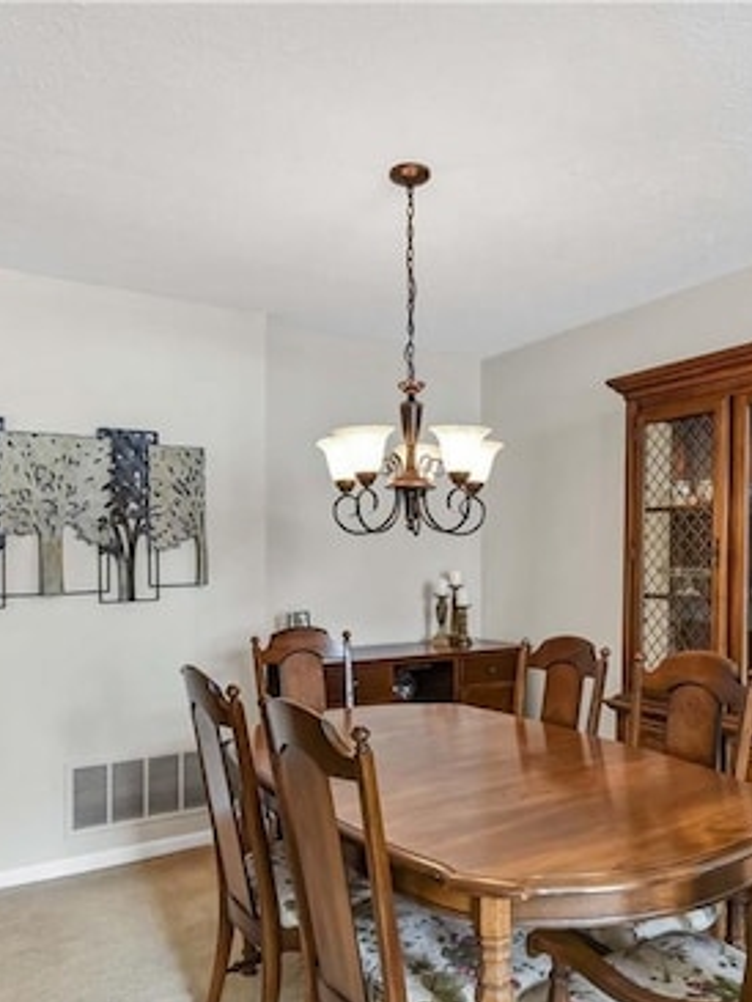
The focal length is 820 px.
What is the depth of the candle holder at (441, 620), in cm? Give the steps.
Edges: (442, 592), (440, 648)
True span ≈ 31.5 cm
Apparent span = √((442 − 440)² + (648 − 592)²) = 56 px
Distance = focal length × true span ÷ apparent span = 820 × 31.5 ÷ 56 = 461.2 cm
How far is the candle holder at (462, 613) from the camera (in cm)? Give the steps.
Edges: (461, 585), (461, 648)
True span ≈ 35.2 cm
Apparent span = 648 − 585 = 63 px
Distance = focal length × true span ÷ apparent span = 820 × 35.2 ÷ 63 = 458.2 cm
